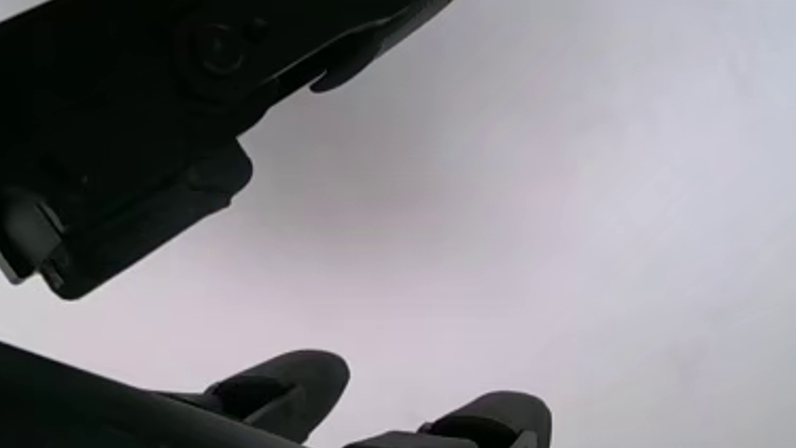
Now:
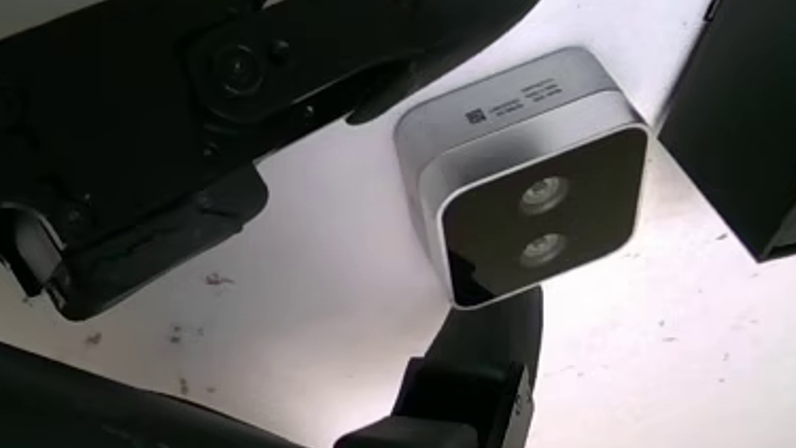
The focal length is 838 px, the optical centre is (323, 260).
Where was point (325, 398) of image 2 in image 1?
[367, 100]
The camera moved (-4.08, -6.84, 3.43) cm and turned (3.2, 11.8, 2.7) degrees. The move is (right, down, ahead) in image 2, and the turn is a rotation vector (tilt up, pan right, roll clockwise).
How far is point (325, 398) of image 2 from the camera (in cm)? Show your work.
In image 1: (367, 100)
Lens distortion: small
Corrected for the turn = (367, 100) rotated by (-3.2, -11.8, -2.7) degrees = (187, 149)
Disparity in y = 149 - 398 = -249 px
Pixels from centre = 149 - 260 = -111 px
Depth = (focal length × move down - pixels from centre × move ahead) / disparity = (838 × (-6.84) - (-111) × 3.43) / (-249) = (-5731.92 - (-380.73)) / (-249) = -5351.19 / (-249) = 21.5 cm
